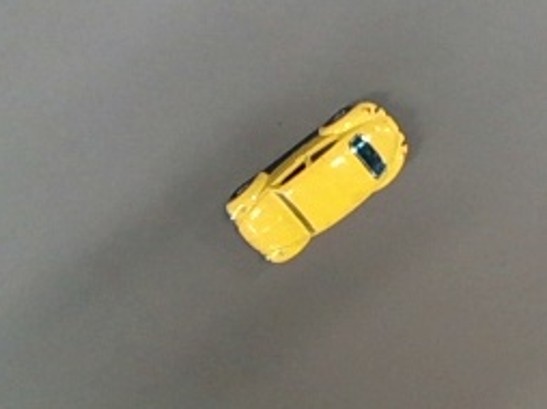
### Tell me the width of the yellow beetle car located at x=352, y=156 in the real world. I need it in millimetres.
47 millimetres

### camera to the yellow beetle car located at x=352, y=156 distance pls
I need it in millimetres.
454 millimetres

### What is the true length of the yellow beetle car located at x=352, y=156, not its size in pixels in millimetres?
106 millimetres

